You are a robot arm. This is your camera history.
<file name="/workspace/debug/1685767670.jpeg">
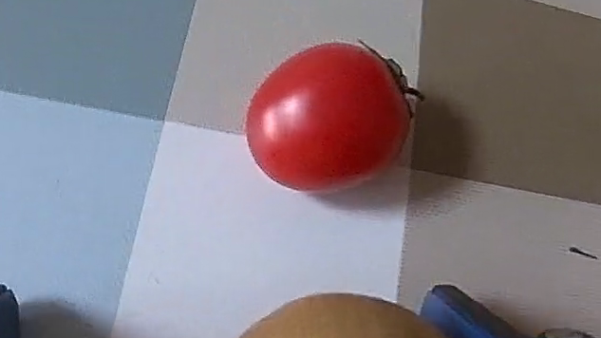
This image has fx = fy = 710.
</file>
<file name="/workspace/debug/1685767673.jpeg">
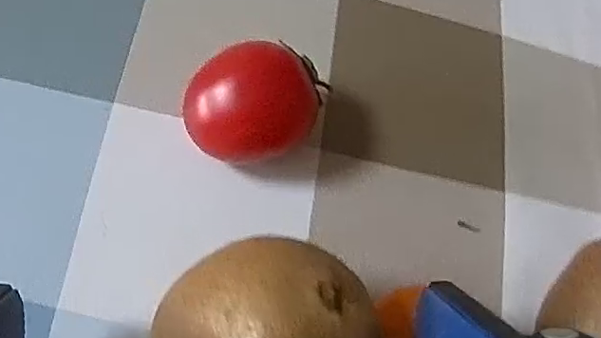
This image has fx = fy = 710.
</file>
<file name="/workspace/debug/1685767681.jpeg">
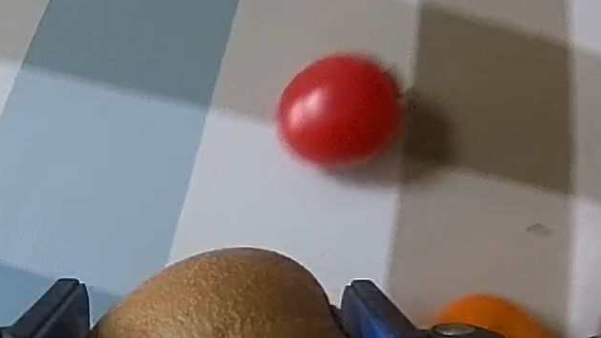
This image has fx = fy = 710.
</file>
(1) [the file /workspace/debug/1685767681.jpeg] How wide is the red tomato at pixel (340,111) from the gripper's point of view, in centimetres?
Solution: 3.9 cm
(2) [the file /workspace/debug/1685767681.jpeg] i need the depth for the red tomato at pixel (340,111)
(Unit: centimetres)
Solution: 19.8 cm
